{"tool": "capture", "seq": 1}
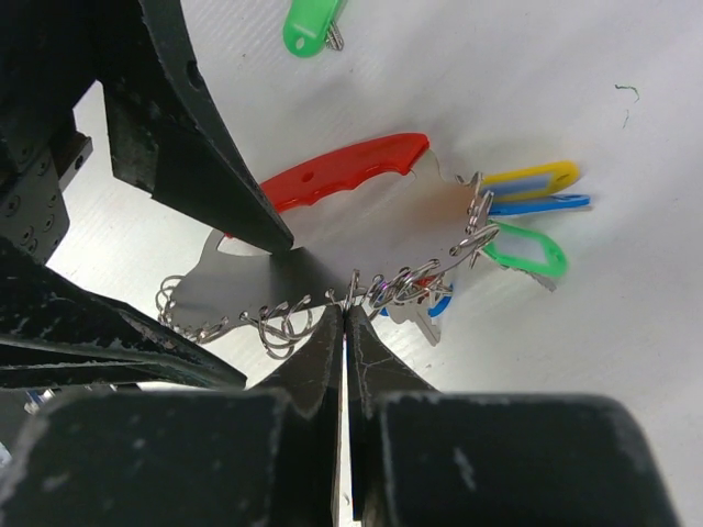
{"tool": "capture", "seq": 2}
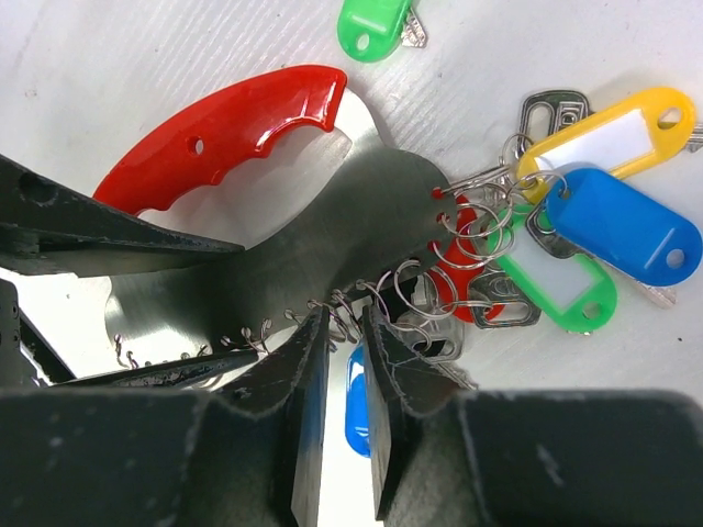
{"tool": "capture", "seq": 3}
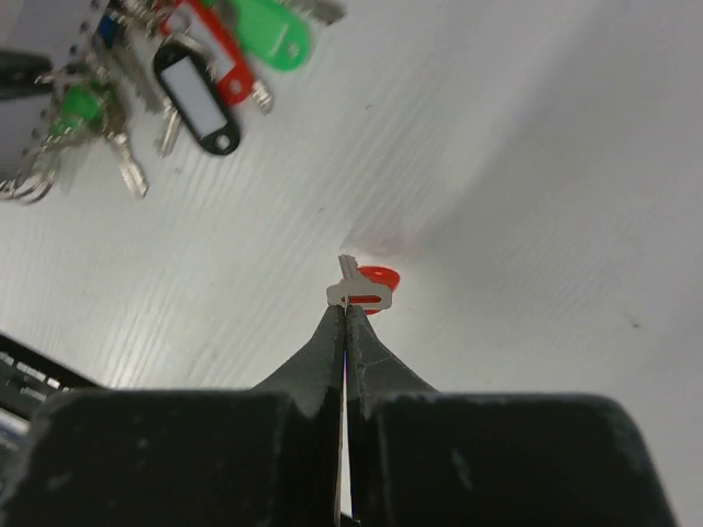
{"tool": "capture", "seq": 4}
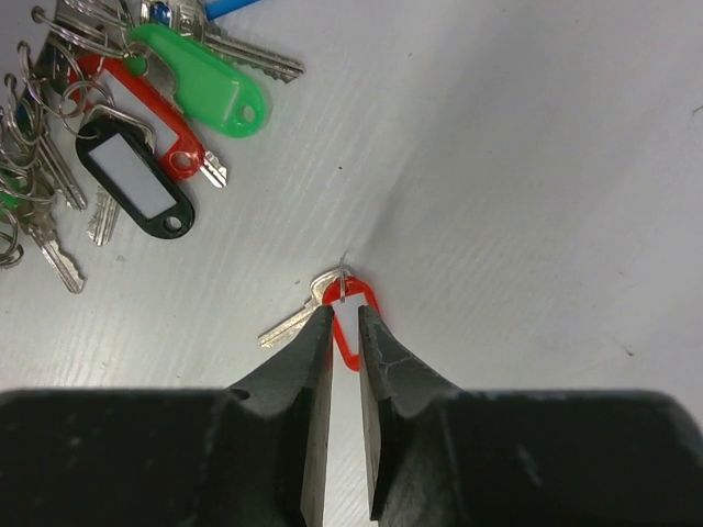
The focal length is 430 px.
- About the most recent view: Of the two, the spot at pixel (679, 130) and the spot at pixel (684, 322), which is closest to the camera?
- The spot at pixel (679, 130).
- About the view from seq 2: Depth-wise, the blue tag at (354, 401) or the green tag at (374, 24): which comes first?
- The green tag.
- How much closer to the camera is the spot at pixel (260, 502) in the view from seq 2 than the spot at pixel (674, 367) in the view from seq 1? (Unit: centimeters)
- 13.6cm.
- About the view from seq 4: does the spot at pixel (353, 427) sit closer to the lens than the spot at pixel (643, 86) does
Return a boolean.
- False
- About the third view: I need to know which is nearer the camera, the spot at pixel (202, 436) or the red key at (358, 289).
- The spot at pixel (202, 436).
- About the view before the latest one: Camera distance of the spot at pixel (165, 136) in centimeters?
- 19.3cm.
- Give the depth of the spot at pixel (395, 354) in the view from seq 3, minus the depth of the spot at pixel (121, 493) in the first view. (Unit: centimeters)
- 19.7cm.
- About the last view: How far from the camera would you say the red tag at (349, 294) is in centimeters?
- 17.9cm.
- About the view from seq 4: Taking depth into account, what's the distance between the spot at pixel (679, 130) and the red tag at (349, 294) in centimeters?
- 14.1cm.
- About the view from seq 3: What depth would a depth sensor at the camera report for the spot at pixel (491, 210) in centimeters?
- 19.0cm.
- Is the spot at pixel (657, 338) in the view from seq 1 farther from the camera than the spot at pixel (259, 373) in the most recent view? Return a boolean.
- True
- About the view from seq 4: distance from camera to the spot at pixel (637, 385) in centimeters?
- 20.9cm.
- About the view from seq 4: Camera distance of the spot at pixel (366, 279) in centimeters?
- 17.8cm.
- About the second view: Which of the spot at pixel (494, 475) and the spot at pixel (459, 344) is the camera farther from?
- The spot at pixel (459, 344).
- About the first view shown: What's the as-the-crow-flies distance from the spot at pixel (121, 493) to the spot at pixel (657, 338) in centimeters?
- 22.1cm.
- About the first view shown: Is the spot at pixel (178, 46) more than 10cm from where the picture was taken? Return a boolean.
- True
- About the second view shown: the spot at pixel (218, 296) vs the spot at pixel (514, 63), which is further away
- The spot at pixel (218, 296).
